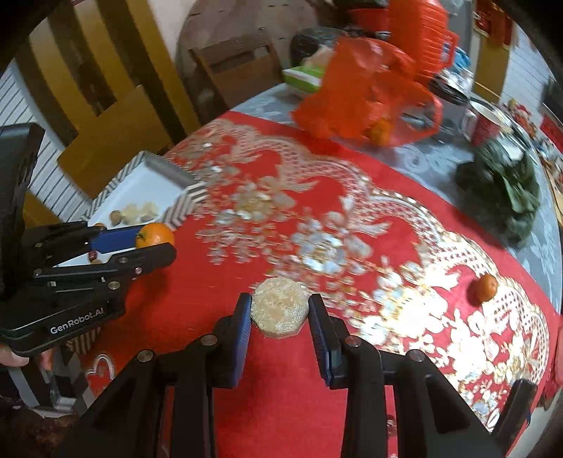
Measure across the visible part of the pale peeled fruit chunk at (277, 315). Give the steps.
Real size ≈ 3.4 cm
Endpoints: (275, 338), (283, 277)
Apparent size = √((283 − 275)² + (338 − 277)²) = 62 px
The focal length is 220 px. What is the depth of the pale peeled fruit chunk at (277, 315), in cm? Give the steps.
Depth = focal length × real size / apparent size = 220 × 3.4 / 62 = 12.1 cm
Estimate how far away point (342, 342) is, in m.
0.08
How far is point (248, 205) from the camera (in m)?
0.28
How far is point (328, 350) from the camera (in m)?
0.07
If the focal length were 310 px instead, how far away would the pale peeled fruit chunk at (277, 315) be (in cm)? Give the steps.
Depth = focal length × real size / apparent size = 310 × 3.4 / 62 = 17.0 cm
